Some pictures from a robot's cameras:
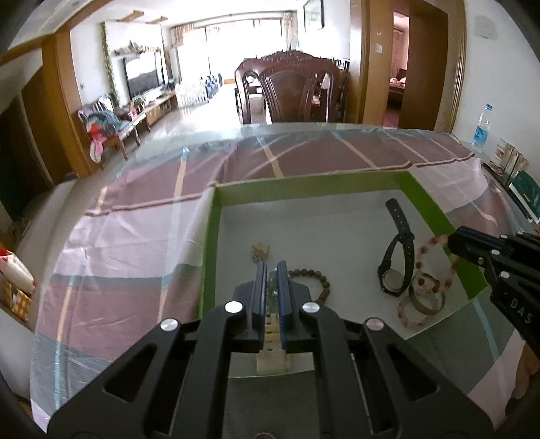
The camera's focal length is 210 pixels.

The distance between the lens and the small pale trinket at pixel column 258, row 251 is 0.252 m.
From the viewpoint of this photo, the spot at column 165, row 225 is 0.305 m away.
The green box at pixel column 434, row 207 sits 0.209 m from the camera.
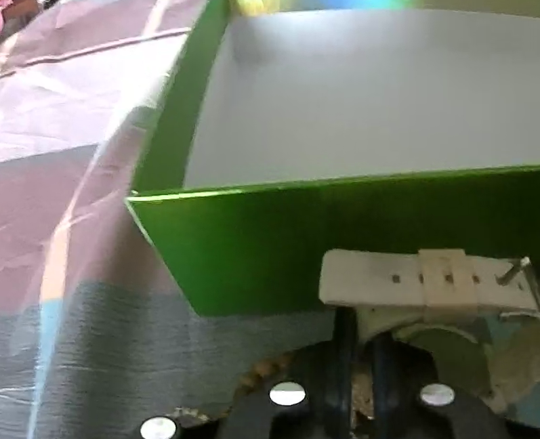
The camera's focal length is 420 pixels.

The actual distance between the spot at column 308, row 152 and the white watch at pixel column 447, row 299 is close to 0.143 m.
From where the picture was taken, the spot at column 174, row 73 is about 0.161 m away.
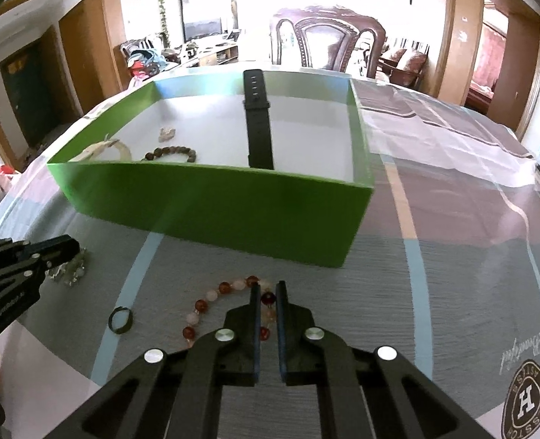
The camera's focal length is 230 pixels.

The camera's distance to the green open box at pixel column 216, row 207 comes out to 0.135 m.
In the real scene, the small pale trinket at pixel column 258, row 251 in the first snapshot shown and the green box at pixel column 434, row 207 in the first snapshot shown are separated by 0.239 m, point to point.
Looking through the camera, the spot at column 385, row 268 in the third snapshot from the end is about 0.217 m away.
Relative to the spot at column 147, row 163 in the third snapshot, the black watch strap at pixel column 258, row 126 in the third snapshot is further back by 0.057 m.
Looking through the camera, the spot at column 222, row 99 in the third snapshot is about 0.286 m away.
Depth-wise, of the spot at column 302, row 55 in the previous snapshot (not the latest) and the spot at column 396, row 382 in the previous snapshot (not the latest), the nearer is the spot at column 396, row 382 in the previous snapshot (not the latest).
